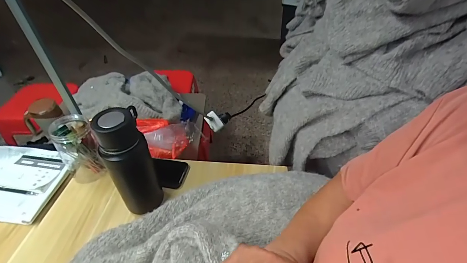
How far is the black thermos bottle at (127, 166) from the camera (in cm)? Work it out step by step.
Endpoints: (108, 108), (144, 214)
Real size ~ 22.6 cm
Apparent size = sqrt((144 - 108)**2 + (214 - 108)**2) = 112 px
Focal length ~ 260 px
Depth = focal length * real size / apparent size = 260 * 22.6 / 112 = 52.5 cm
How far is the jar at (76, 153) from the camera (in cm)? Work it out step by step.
Endpoints: (63, 116), (91, 182)
Real size ~ 17.1 cm
Apparent size = sqrt((91 - 63)**2 + (182 - 116)**2) = 72 px
Depth = focal length * real size / apparent size = 260 * 17.1 / 72 = 61.8 cm
